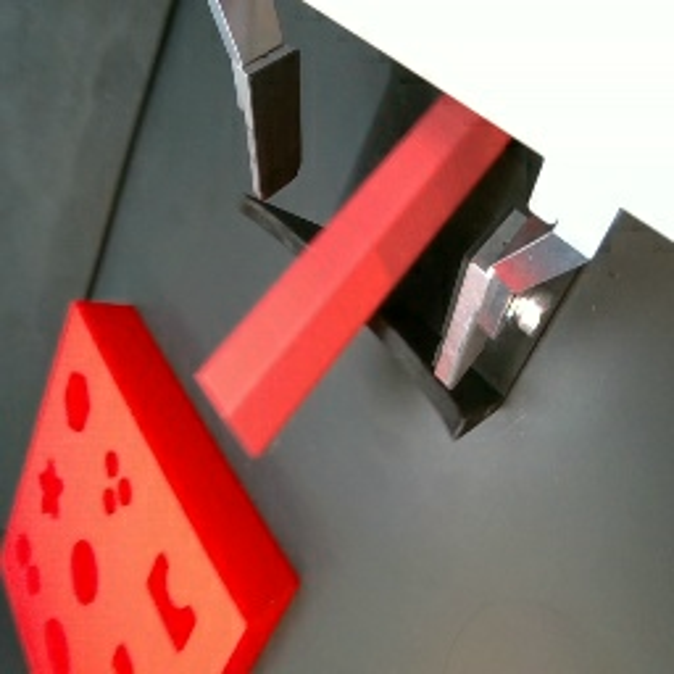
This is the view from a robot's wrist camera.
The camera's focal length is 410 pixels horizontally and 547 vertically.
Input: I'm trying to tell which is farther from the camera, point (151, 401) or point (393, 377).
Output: point (151, 401)
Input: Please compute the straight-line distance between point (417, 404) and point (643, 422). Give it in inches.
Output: 3.8
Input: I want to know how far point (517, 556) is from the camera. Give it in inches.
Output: 7.6
